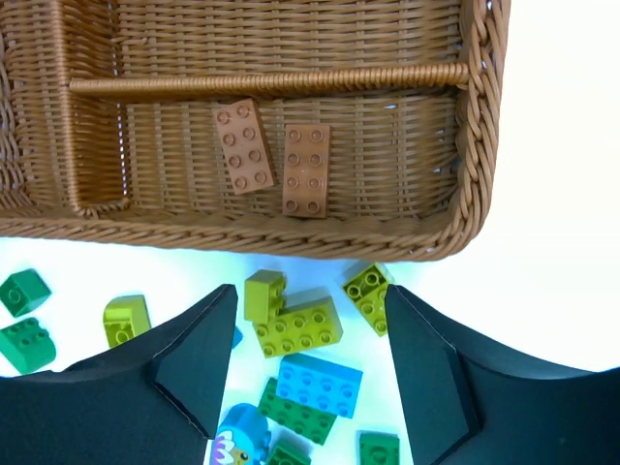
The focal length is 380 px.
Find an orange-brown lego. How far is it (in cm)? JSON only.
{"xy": [237, 120], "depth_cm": 27.1}
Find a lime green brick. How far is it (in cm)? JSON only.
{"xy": [126, 315], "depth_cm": 32.5}
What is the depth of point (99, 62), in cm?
27.6
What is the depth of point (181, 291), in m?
0.329
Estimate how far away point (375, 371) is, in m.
0.300
